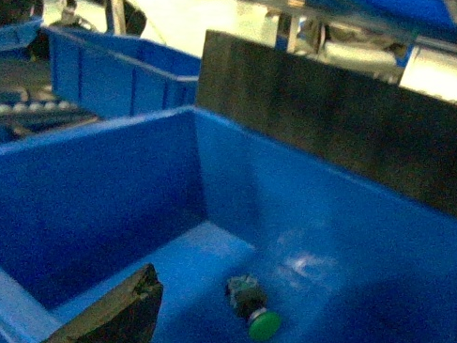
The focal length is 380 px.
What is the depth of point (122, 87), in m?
0.856
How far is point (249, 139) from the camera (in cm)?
49.9
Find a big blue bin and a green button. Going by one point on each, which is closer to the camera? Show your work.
Big blue bin: at (364, 270), depth ≈ 46.8 cm
Green button: at (268, 321), depth ≈ 40.7 cm
Depths: 40.7 < 46.8
Closer: green button
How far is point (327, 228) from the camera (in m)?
0.478
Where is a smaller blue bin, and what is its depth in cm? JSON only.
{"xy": [91, 63], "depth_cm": 88.5}
